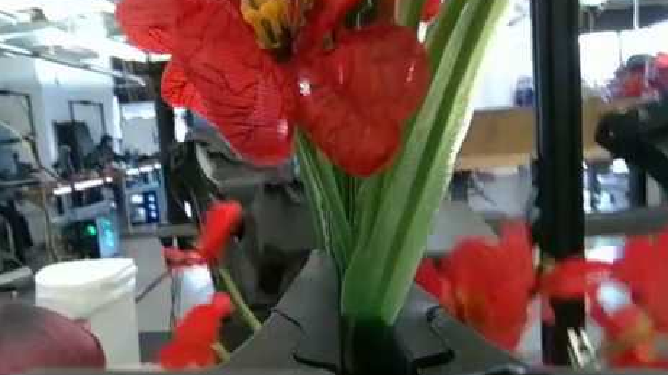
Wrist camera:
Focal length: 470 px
<question>Camera-to-point (29, 201) range (meters)? Round it. Number only.</question>
<answer>3.7</answer>
<question>Camera-to-point (80, 99) range (meters)? Round it. Number only.</question>
<answer>4.3</answer>
<question>Camera-to-point (118, 158) range (meters)? Round it. Number only.</question>
<answer>4.3</answer>
<question>Camera-to-point (89, 23) range (meters)? Round it. Number only.</question>
<answer>4.3</answer>
<question>Camera-to-point (78, 18) range (meters)? Round it. Number only.</question>
<answer>4.2</answer>
<question>Camera-to-point (120, 200) range (meters)? Round it. Number only.</question>
<answer>4.1</answer>
<question>How far is point (97, 103) from where the picture was taken (meters)? Round it. Number only.</question>
<answer>4.4</answer>
<question>What's the 3D distance point (118, 158) to point (29, 201) (meters)? Round it. Number only.</question>
<answer>0.9</answer>
